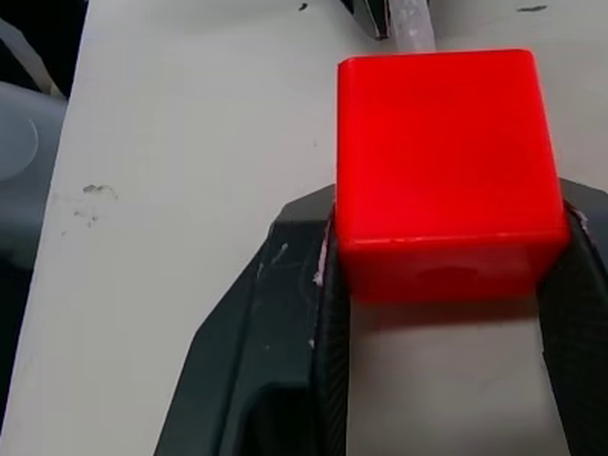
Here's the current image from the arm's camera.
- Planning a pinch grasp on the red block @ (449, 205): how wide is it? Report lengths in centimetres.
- around 2.8 centimetres
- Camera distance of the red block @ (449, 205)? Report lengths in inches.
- around 3.0 inches
